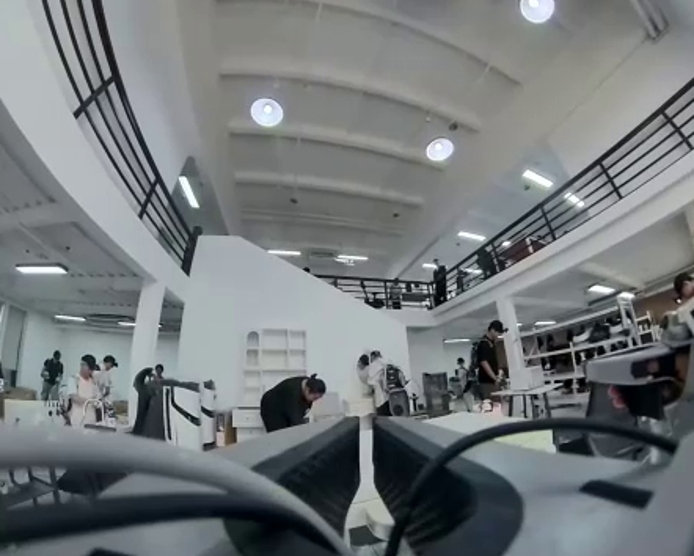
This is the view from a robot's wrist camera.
Query: Pick the nearer of pixel (544, 286) and pixel (288, 117).
Result: pixel (544, 286)
Query: Tell me: pixel (465, 99) or pixel (250, 131), which is nearer the camera?
Result: pixel (465, 99)
Query: Work out how far pixel (349, 355) is from the camera's viewpoint. I need it in centimeters. Just the number.
Result: 385
Query: Need to know the nearer one: pixel (376, 300) or pixel (292, 98).
Result: pixel (292, 98)
